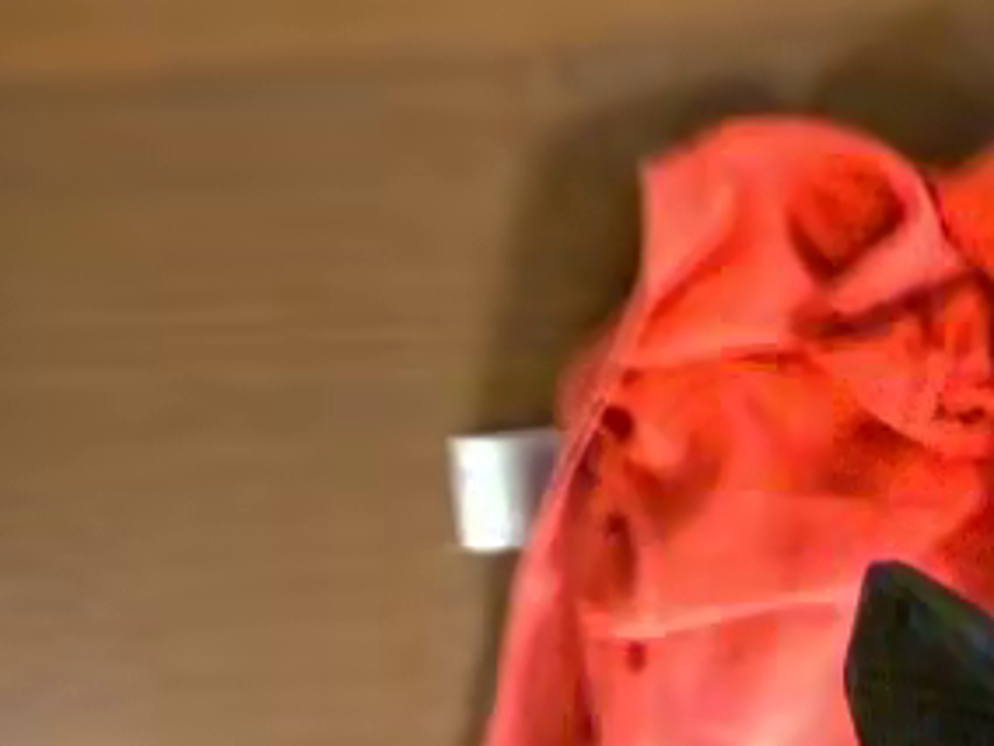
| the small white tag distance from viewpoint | 35.1 cm |
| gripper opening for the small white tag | 2.8 cm |
